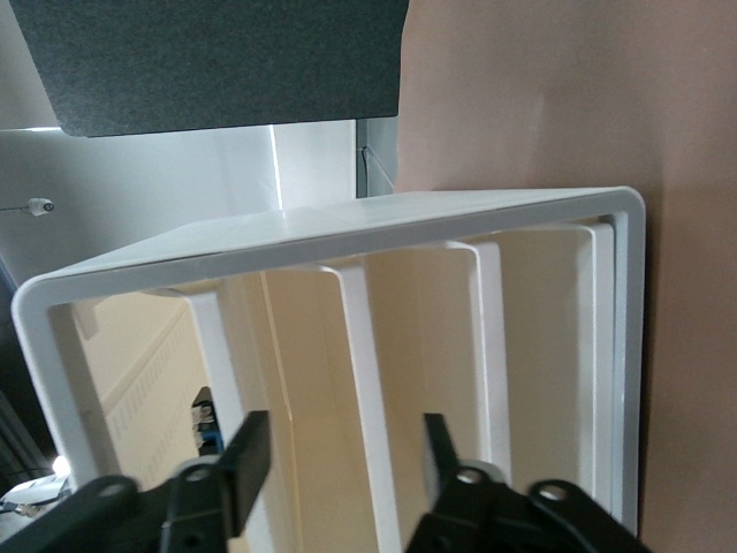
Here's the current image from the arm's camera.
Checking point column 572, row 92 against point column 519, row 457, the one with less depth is point column 572, row 92.
